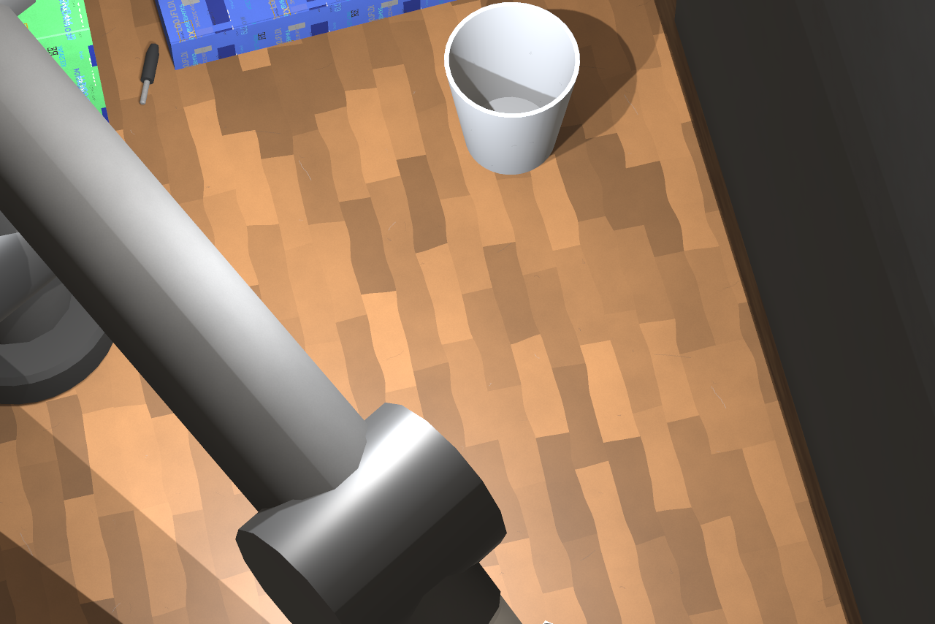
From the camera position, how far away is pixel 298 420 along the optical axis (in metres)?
1.62

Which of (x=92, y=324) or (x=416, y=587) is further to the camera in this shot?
(x=92, y=324)

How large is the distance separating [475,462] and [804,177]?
27.22 inches

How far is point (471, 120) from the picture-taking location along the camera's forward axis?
1956 millimetres

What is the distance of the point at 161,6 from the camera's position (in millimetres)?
2041

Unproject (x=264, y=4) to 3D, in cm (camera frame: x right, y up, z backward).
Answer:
(-13.7, 20.8, -204.1)

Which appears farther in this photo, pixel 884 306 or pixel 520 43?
pixel 884 306

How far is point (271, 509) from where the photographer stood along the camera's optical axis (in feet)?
5.32

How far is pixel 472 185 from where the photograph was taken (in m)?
2.02

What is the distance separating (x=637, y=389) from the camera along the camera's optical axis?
6.385 feet

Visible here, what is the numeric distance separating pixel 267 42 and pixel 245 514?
34.7 cm

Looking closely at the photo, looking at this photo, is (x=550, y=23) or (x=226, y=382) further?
(x=550, y=23)

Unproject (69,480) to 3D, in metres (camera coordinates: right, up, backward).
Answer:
(-0.252, -0.107, -1.918)

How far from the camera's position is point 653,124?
2037 mm

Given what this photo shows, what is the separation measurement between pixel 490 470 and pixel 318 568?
1.139 feet

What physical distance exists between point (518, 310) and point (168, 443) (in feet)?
0.80

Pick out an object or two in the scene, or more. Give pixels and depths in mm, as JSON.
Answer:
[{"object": "plug", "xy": [149, 70], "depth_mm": 2046}]

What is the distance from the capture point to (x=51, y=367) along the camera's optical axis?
1.92 meters
